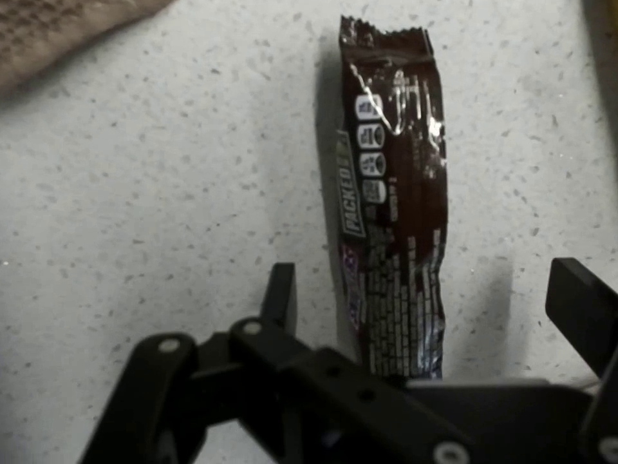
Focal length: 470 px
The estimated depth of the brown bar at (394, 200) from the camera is 0.144 m.
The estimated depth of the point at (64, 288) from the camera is 0.199 m.
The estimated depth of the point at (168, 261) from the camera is 0.191 m.
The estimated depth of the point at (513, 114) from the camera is 0.161 m.
